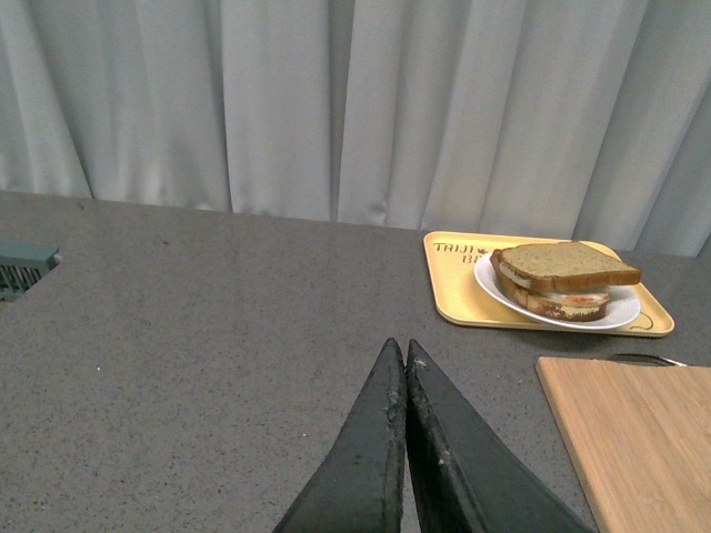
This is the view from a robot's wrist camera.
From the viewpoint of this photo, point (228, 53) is 62.8 cm away.
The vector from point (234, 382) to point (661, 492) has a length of 38.9 cm.
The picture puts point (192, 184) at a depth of 75.9 cm.
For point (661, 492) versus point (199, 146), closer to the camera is point (661, 492).
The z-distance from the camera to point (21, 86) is 66.7 cm.
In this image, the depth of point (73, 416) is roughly 40.1 cm.
